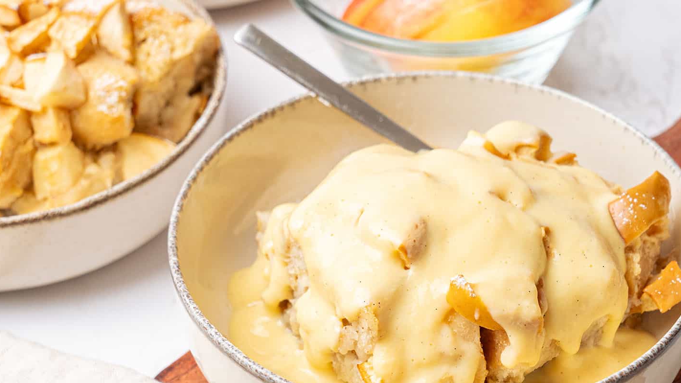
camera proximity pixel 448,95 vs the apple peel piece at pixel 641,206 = The apple peel piece at pixel 641,206.
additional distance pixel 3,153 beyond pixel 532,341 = 8.1 centimeters.
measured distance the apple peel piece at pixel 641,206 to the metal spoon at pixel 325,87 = 12.0 centimeters.
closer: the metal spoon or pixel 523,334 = Pixel 523,334.
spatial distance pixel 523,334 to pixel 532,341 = 0.4 centimeters.
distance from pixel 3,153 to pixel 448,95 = 15.8 centimeters.
